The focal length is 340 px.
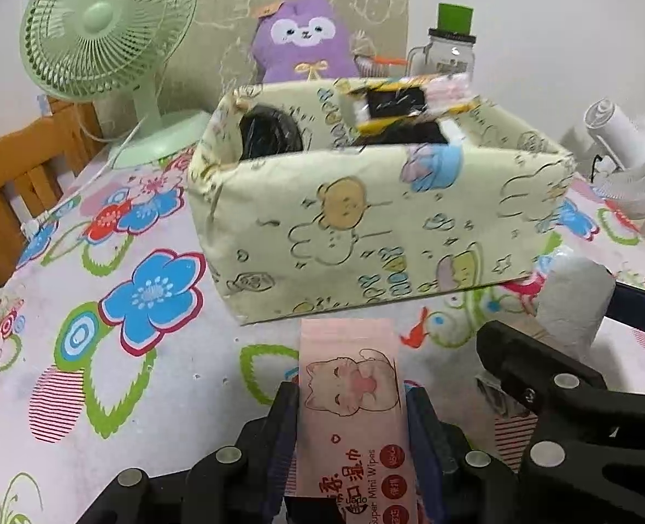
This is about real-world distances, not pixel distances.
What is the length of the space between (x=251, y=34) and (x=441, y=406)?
575 mm

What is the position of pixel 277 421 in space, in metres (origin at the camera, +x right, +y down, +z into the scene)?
(-0.014, 0.046, 0.090)

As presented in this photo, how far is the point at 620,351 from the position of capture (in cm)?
15.5

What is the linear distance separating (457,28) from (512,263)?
1.313ft

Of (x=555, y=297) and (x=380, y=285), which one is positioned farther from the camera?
(x=380, y=285)

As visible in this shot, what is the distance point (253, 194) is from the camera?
0.402 ft

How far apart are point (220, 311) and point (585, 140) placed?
37.41 inches

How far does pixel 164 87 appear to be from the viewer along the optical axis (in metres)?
0.48

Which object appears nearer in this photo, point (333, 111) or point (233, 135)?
point (233, 135)

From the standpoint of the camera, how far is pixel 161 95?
1.608 feet

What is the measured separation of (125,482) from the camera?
0.191 ft

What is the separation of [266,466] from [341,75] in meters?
0.47

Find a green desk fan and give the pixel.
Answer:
[109,29]

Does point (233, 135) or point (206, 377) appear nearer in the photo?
point (206, 377)

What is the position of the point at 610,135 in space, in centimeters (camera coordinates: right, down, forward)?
(57.4, -29.1, 46.5)

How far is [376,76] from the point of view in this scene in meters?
0.47

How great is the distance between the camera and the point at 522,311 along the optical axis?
187 millimetres

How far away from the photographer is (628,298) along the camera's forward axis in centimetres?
10.7

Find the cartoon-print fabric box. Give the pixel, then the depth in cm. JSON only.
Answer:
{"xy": [374, 231], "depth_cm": 14.7}
